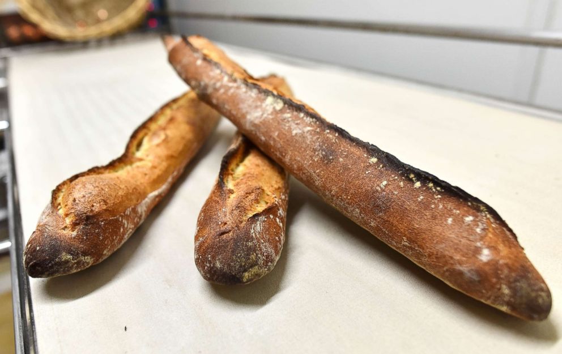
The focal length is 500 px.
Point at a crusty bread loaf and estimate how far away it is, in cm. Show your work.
Location: (373, 186)
Endpoints: (166, 45), (549, 305)
Size in the image = √((549 − 166)² + (305 − 45)²) = 463 px
Real size ≈ 40.0 cm
Distance = focal length × real size / size in the image = 500 × 40.0 / 463 = 43.2 cm
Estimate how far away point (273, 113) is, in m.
0.532
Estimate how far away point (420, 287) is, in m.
0.420
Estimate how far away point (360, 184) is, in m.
0.440
